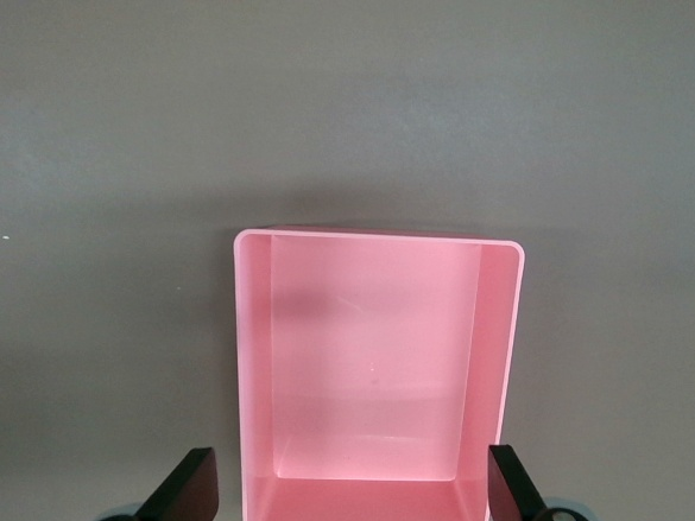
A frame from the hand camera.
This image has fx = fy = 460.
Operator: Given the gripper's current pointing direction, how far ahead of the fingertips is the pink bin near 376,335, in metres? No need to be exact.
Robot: About 0.34 metres, forward only.
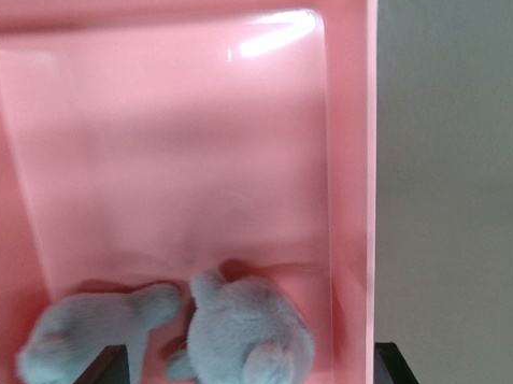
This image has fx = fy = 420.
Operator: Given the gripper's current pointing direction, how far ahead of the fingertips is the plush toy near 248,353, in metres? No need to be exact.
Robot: About 0.10 metres, forward only.
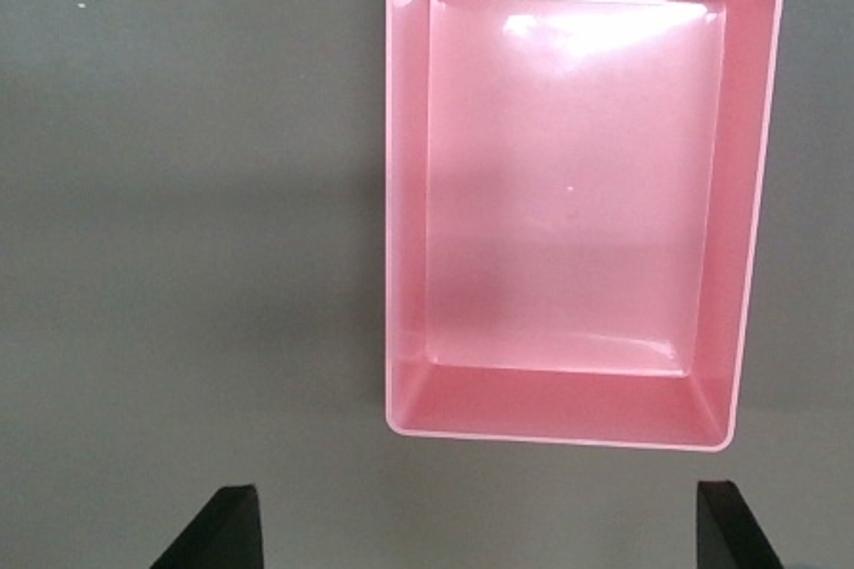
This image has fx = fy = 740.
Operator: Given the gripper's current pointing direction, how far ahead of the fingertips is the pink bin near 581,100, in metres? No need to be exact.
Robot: About 0.41 metres, forward only.
